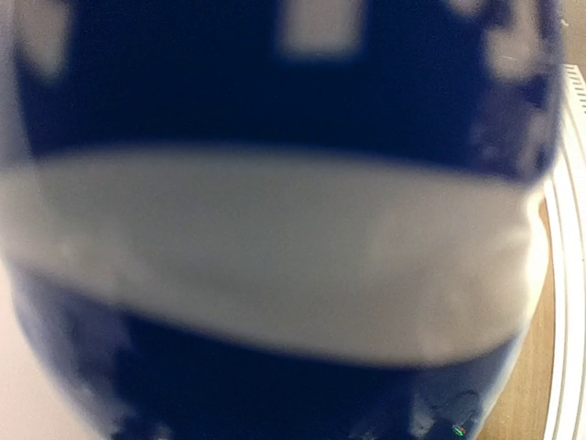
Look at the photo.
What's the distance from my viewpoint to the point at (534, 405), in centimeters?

about 24.4 centimeters

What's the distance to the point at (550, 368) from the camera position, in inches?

about 9.8 inches

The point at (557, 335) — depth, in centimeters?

about 25.6 centimeters

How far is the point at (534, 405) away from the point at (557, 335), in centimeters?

about 8.6 centimeters

